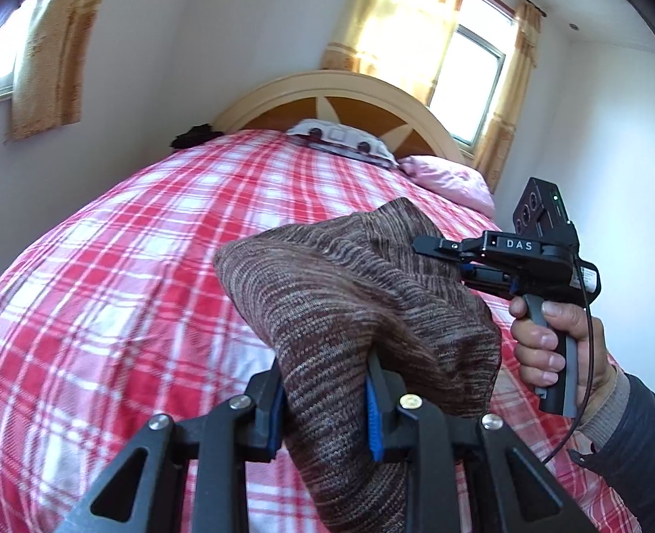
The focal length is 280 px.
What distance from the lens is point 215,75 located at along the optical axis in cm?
142.1

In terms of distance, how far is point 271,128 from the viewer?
1620 millimetres

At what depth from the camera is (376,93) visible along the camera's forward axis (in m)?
1.51

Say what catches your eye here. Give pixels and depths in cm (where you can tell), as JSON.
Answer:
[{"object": "bed", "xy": [133, 288], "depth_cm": 27.0}, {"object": "small brown marled garment", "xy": [356, 297]}]

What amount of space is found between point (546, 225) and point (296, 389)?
0.762 feet

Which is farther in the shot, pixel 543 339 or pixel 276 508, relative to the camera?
pixel 543 339

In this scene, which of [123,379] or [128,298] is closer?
[123,379]

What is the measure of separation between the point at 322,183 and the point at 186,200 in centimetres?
45.9

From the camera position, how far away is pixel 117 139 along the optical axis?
44.05 inches

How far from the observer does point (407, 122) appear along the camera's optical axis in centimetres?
160.5

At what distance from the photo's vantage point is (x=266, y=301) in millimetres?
114

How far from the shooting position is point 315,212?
24.29 inches

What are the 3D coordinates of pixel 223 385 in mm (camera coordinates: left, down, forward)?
(94, 107, 218)

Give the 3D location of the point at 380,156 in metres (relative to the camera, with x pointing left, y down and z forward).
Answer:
(-0.295, -0.616, 1.428)

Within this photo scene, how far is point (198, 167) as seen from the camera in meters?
0.70

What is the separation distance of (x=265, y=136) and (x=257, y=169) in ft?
2.23

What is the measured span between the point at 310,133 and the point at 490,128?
133.0 cm

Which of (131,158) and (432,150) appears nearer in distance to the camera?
(131,158)
